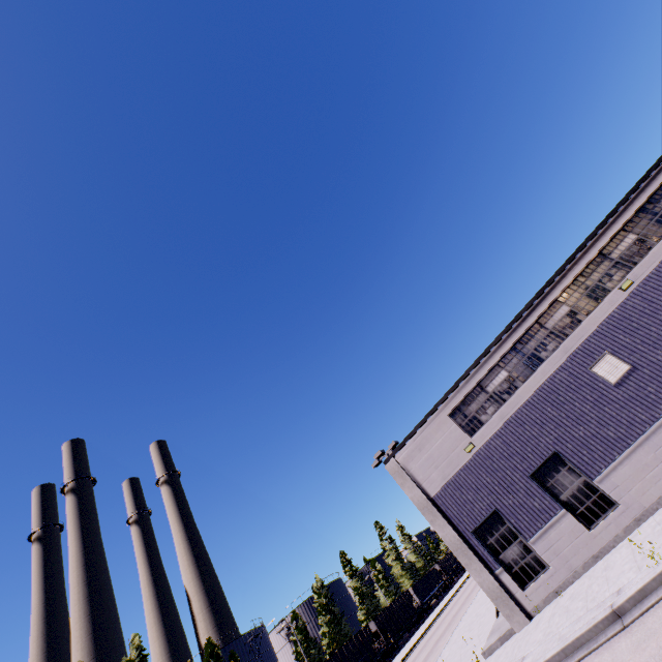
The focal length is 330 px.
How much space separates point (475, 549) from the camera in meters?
14.2

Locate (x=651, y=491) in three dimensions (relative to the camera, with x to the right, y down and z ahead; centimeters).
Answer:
(1134, 570, 1173)

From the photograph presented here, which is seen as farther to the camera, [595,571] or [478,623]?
[478,623]

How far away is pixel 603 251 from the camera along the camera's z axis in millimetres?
14594

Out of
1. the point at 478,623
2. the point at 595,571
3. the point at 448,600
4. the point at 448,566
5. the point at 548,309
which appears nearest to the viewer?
the point at 595,571

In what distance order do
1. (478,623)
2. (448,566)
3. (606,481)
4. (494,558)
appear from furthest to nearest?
(448,566)
(478,623)
(494,558)
(606,481)

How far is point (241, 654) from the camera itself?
149 ft

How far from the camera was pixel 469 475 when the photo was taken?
49.4 feet

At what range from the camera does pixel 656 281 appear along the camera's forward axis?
13.2m

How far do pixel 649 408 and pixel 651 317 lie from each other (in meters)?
3.56

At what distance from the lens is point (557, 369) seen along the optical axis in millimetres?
14266

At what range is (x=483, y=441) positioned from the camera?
15.1m

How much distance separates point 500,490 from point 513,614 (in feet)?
14.2

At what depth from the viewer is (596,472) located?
41.6ft

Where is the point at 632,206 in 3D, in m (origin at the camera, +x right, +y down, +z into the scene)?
(13.05, -5.40, 14.33)

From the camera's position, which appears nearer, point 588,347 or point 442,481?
point 588,347

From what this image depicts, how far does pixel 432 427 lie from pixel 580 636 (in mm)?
8583

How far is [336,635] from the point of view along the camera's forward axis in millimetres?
51562

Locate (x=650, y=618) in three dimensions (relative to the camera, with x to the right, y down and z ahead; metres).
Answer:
(7.26, 6.53, 7.54)

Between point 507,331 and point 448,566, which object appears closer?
point 507,331

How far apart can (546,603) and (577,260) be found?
14017 mm

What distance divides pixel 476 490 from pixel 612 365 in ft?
25.0

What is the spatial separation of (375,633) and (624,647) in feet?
158
